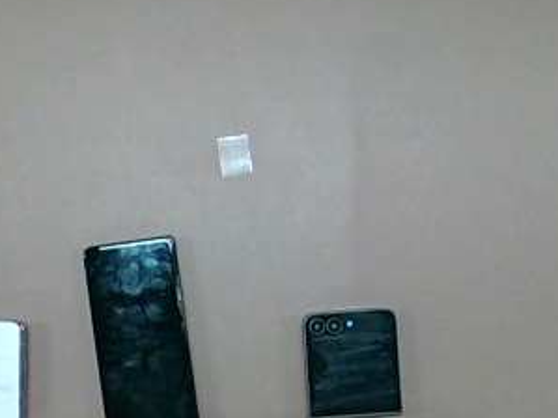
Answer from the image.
distance camera to the point at <364, 28> - 0.586 meters
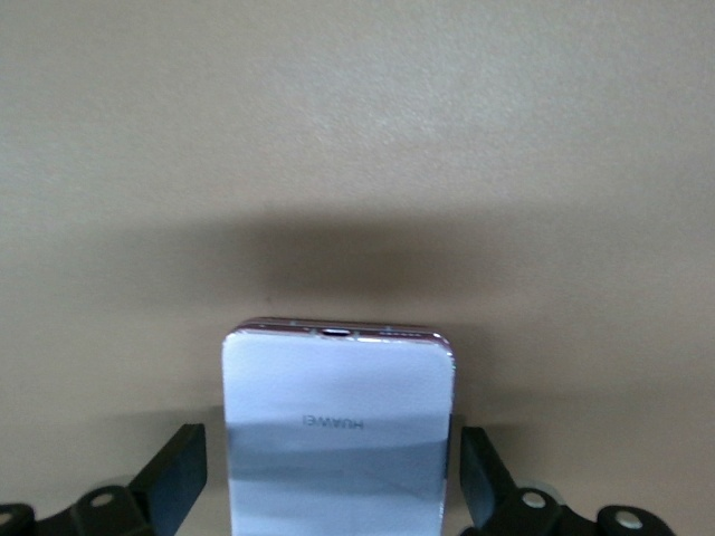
distance camera to the point at <29, 140> - 0.141 meters
